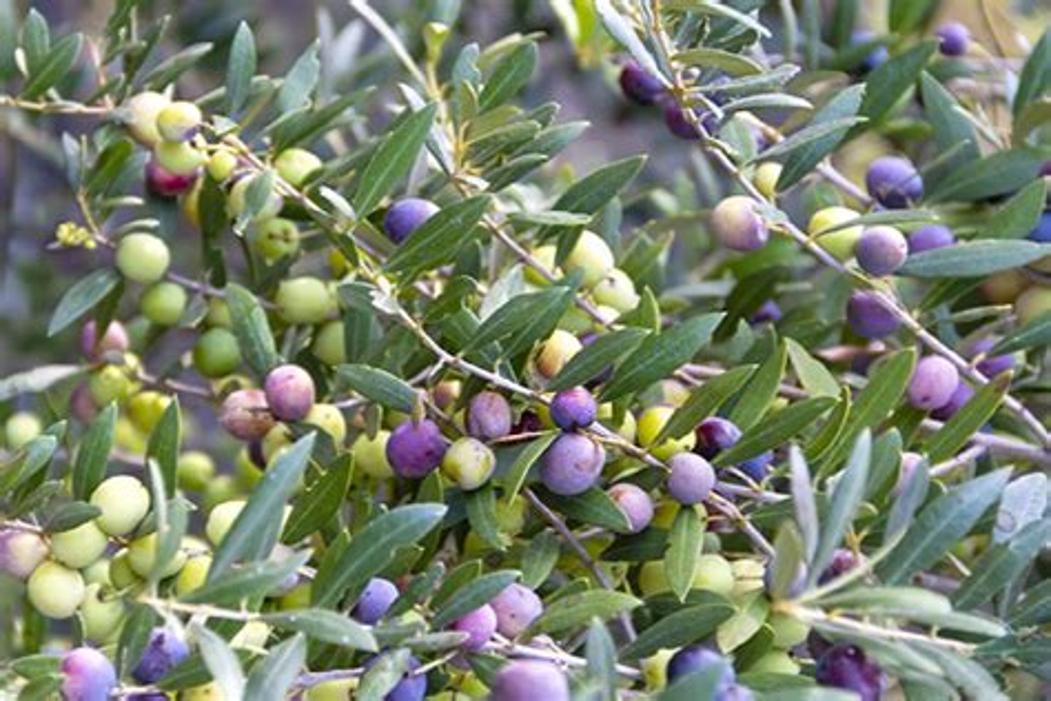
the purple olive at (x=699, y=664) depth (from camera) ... 601 mm
